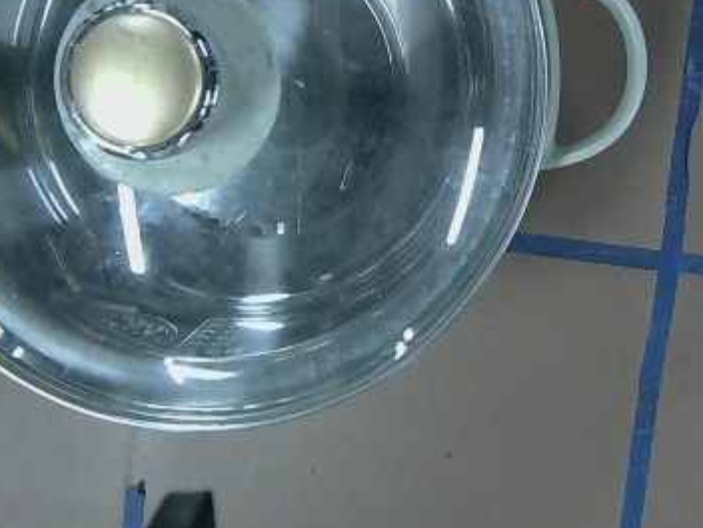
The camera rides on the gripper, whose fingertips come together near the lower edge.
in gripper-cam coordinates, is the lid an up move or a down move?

up

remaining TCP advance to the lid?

0.108 metres

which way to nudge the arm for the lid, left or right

left

